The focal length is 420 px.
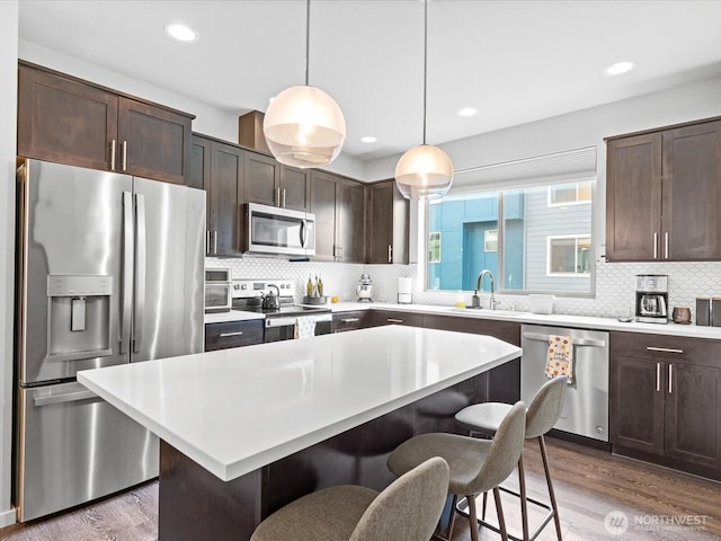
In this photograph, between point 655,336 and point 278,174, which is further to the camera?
point 278,174

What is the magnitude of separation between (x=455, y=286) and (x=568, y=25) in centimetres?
285

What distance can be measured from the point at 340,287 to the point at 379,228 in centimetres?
88

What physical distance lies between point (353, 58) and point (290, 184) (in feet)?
5.13

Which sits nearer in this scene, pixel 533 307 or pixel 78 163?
pixel 78 163

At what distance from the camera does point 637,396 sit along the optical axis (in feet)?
9.41

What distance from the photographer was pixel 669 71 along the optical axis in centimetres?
296

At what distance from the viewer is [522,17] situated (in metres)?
2.35

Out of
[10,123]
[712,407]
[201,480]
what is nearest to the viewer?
[201,480]

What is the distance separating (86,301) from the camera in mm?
2262

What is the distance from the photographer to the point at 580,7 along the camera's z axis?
88.8 inches

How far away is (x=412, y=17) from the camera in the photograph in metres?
2.37

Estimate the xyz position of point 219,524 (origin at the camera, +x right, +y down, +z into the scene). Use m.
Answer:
(-0.43, 0.77, 1.26)

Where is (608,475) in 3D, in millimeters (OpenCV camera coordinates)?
(1594, 1312, 2676)

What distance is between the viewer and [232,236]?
3617mm

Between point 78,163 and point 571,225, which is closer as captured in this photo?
point 78,163

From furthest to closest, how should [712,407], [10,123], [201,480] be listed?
1. [712,407]
2. [10,123]
3. [201,480]

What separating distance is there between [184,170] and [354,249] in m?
2.37

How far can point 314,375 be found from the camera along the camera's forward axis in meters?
1.48

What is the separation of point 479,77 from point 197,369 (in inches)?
109

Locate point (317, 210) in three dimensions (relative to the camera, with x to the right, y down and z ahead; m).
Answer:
(-0.46, -0.64, 4.44)

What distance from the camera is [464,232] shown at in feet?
15.6

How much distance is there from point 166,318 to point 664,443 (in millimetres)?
3322
